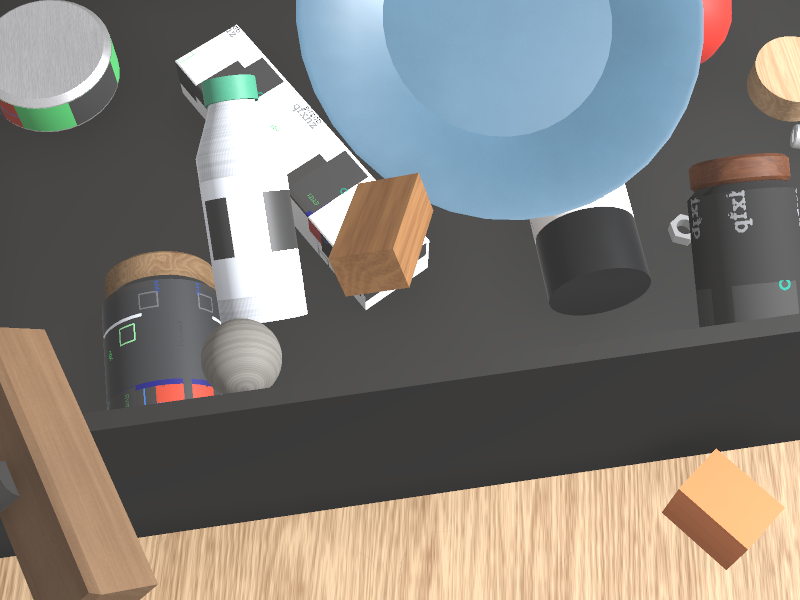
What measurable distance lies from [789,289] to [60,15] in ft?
1.582

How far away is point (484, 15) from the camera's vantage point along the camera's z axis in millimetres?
673

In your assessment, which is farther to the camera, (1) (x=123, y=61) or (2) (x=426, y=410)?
(1) (x=123, y=61)

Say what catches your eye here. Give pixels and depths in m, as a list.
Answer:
- block [381,235]: 0.599 m

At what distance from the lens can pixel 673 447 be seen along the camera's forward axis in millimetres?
678

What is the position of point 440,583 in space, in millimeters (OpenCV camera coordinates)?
(22, 155, 666)

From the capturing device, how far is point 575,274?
0.685 m

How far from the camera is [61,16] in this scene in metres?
0.785

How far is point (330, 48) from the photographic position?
2.129 feet

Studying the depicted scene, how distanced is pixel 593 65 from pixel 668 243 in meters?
0.136

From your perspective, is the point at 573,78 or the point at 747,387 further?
the point at 573,78

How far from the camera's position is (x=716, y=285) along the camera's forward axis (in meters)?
0.684

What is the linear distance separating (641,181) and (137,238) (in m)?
0.319

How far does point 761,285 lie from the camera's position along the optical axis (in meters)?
0.672

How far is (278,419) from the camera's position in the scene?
1.789ft

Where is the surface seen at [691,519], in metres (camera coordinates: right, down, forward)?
(0.158, 0.119, 0.659)

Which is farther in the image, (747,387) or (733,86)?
(733,86)

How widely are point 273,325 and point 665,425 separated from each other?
0.782 feet
